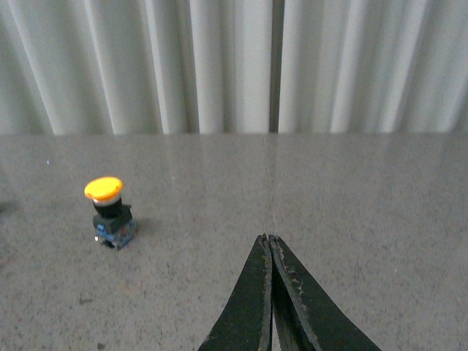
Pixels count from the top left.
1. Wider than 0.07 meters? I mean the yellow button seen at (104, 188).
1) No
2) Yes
1)
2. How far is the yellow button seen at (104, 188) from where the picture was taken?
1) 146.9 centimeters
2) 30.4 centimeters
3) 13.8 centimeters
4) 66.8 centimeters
2)
